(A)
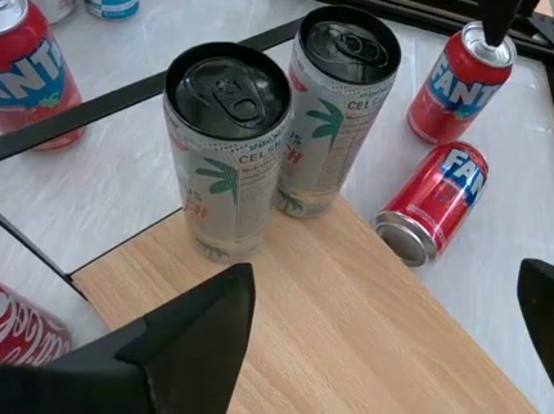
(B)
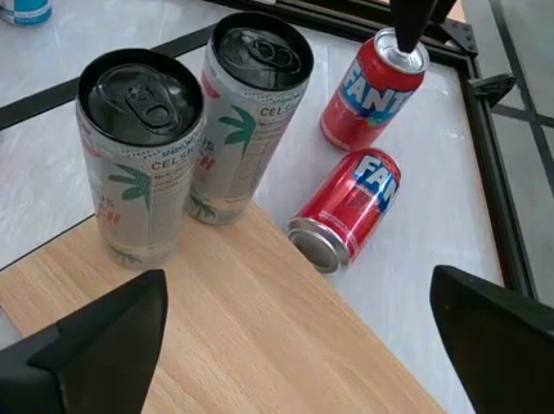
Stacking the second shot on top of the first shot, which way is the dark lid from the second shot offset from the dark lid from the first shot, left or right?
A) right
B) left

B

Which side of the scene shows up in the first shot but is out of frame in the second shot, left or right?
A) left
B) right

A

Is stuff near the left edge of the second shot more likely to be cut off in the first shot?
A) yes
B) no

B

